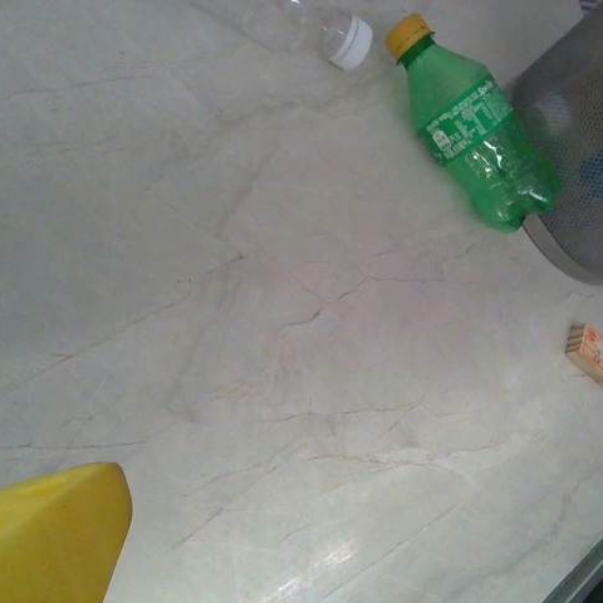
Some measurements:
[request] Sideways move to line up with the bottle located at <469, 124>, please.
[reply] 6.4 cm to the right
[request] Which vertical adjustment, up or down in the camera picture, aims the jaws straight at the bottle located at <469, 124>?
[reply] Up
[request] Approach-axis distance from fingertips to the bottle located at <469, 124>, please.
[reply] 27.3 cm
